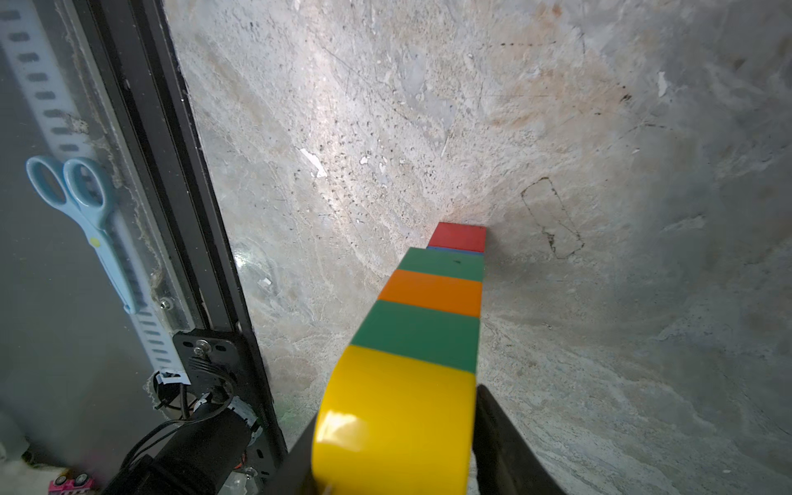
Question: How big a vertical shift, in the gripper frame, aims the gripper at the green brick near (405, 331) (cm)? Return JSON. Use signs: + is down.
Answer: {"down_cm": -3.4}

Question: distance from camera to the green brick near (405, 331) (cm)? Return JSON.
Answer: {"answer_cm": 7.6}

